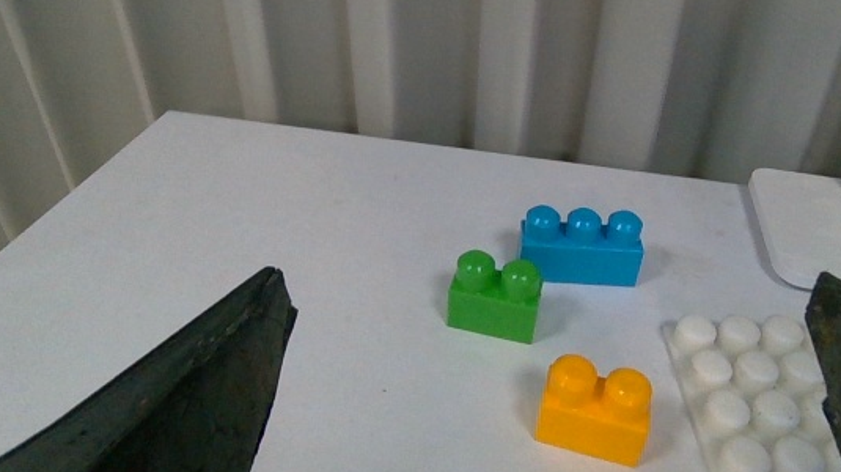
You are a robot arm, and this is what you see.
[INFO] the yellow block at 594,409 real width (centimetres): 6.3
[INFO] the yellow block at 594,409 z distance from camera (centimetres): 36.3
